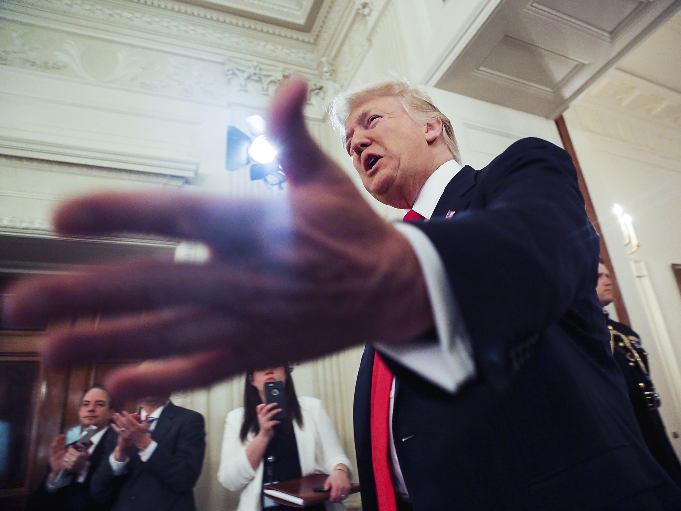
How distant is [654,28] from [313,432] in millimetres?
2572

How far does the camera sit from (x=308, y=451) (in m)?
2.16

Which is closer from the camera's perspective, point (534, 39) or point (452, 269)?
point (452, 269)

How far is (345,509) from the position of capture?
6.79 ft

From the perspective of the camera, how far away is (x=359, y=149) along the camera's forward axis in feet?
3.94

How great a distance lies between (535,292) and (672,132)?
5644mm

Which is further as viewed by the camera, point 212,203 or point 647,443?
point 647,443

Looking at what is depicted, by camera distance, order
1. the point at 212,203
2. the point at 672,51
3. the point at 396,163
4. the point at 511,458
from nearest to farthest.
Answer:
1. the point at 212,203
2. the point at 511,458
3. the point at 396,163
4. the point at 672,51

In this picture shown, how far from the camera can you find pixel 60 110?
119 inches

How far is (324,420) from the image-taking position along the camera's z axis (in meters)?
2.38

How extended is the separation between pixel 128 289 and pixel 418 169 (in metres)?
0.91

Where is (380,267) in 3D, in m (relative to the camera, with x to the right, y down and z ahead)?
(0.03, 0.01, 0.29)

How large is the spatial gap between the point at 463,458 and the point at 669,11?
2101mm

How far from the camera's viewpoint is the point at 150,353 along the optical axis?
26 centimetres

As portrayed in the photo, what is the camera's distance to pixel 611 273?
207cm

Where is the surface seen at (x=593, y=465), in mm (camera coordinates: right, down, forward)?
(327, 272, 530)

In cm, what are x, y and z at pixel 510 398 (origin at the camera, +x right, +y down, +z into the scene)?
(24, 20, 58)

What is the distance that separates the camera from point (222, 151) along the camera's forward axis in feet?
11.1

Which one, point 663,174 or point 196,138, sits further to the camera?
point 663,174

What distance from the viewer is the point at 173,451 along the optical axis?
208 cm

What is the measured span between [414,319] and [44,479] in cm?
254

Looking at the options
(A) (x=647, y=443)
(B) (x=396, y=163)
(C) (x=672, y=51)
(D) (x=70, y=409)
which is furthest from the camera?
(C) (x=672, y=51)

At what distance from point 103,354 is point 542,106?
259 cm
